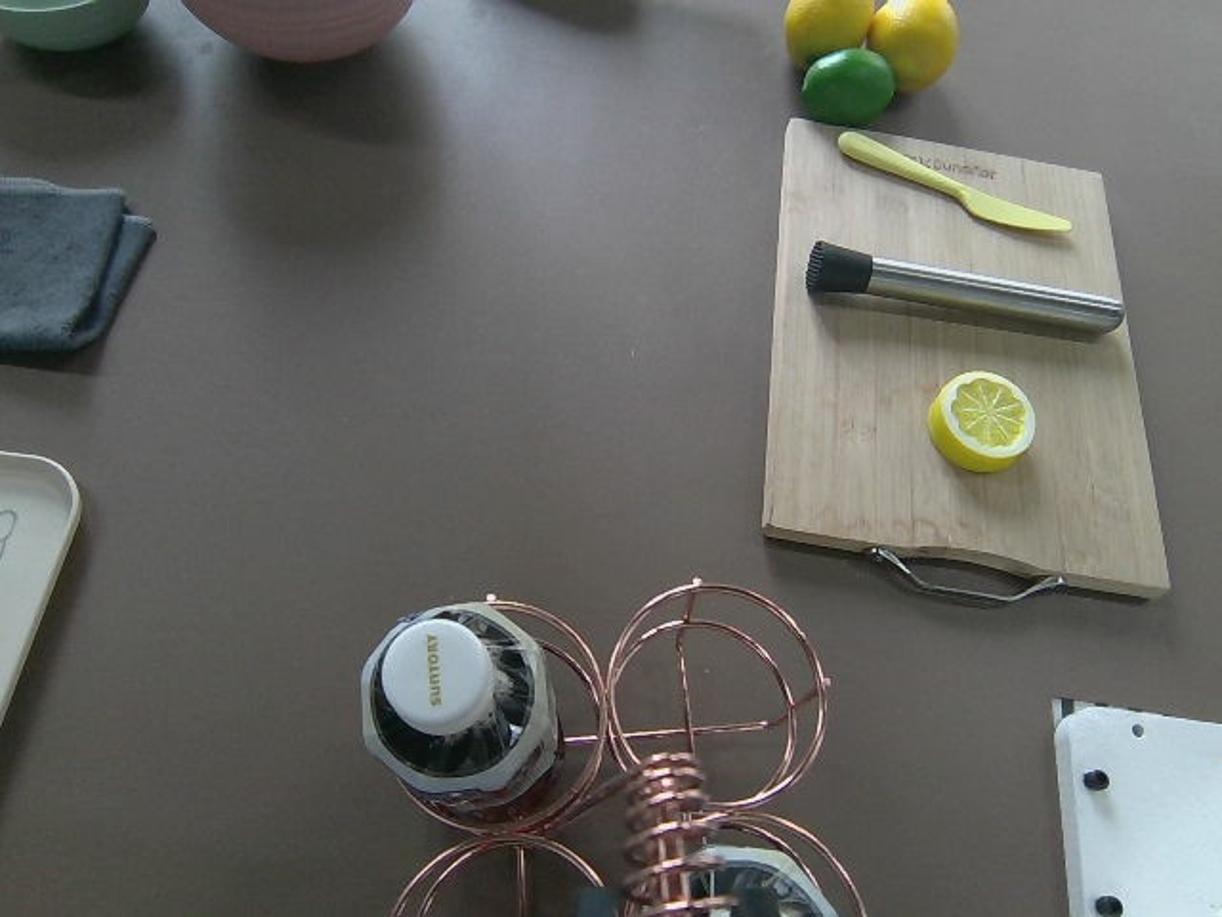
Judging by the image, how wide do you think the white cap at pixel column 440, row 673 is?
Side to side, the width of the white cap at pixel column 440, row 673 is about 3.6 cm.
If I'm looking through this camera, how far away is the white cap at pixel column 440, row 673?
The white cap at pixel column 440, row 673 lies at roughly 29.7 cm from the camera.
